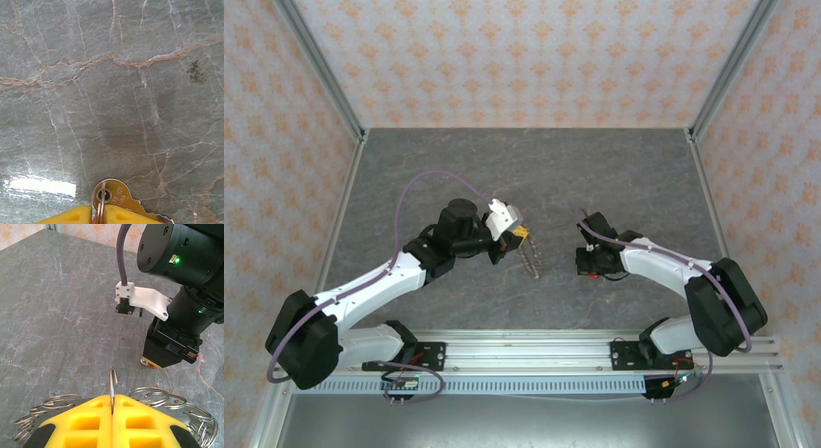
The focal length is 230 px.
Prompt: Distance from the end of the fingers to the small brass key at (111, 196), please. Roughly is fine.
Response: 14 mm

